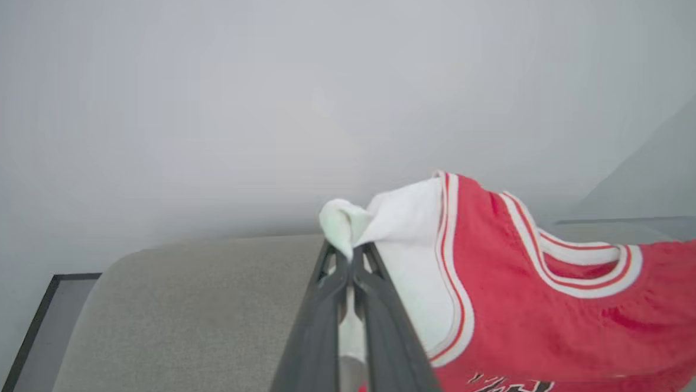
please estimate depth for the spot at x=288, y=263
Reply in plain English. Approximately 41 centimetres.
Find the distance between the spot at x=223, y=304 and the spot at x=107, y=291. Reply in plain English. It comes to 15 centimetres.
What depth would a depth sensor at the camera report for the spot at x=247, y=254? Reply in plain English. The camera is 41 centimetres from the spot at x=247, y=254.
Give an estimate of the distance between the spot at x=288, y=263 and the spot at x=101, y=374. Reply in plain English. That's roughly 24 centimetres.
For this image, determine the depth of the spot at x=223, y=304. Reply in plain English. 36 centimetres, roughly.
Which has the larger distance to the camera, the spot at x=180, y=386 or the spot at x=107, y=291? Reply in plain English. I think the spot at x=107, y=291.
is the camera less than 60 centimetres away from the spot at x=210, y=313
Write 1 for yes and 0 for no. 1
